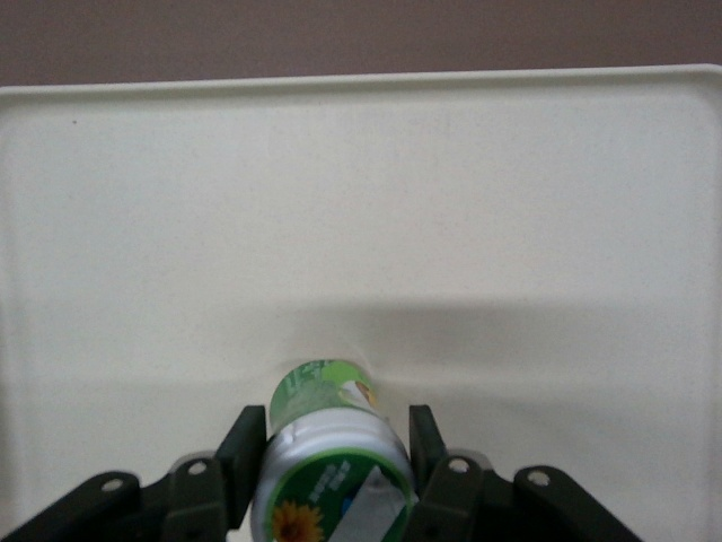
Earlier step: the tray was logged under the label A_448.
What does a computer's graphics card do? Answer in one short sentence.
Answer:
It processes and produces the images shown on the screen.
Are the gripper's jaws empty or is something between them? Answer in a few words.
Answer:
Something is between them
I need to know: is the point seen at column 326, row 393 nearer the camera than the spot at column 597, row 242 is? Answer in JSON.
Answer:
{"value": true}
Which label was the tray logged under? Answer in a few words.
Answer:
A_448
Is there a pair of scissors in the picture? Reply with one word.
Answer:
No
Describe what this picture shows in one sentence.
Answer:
Two black gripper jaws are on either side of a white and green container with a flower on its label, over a white tray on a brown surface.
